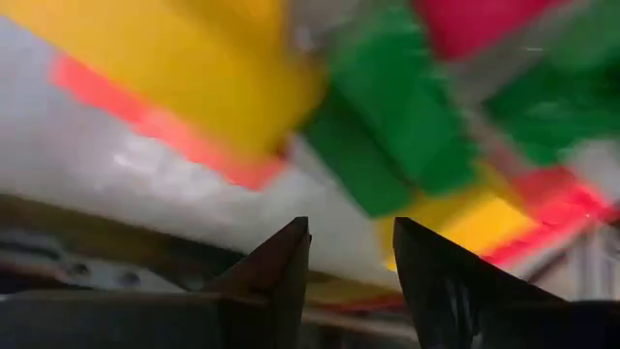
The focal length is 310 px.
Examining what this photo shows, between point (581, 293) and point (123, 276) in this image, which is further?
point (581, 293)

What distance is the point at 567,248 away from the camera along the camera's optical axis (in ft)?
0.728

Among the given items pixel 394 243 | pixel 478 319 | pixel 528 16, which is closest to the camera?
pixel 478 319

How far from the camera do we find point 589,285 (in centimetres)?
21.0

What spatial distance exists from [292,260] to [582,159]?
0.617ft

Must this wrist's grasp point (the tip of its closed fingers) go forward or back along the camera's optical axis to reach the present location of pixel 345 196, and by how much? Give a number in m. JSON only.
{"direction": "forward", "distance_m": 0.052}

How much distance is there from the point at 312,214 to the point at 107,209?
0.321 ft

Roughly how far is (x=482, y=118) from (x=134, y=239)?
0.173 m

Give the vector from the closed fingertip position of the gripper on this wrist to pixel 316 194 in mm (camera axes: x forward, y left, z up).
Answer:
(48, 8, 11)

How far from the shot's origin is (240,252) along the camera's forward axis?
0.171m

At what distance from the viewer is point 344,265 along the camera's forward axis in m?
0.191

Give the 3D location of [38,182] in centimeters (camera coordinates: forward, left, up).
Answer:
(13.2, 11.7, -0.2)

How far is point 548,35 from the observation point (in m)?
0.129

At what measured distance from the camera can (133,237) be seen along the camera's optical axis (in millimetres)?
150

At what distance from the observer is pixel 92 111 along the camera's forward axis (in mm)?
120

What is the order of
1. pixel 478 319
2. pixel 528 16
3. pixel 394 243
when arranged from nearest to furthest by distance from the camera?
pixel 478 319 → pixel 394 243 → pixel 528 16

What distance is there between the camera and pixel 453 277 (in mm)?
64

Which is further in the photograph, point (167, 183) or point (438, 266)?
point (167, 183)

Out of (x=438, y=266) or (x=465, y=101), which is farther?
(x=465, y=101)

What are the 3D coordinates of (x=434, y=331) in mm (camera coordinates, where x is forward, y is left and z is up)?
(71, -28, -35)

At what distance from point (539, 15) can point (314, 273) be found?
0.167 meters

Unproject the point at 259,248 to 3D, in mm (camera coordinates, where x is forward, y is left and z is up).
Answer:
(79, 13, -18)

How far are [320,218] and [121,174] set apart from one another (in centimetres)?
9.6

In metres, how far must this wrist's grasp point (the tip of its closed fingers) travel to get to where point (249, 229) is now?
0.069

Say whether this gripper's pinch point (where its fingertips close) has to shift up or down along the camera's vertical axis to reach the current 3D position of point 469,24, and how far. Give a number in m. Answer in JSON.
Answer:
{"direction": "up", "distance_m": 0.078}

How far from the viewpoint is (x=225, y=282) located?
2.46 inches
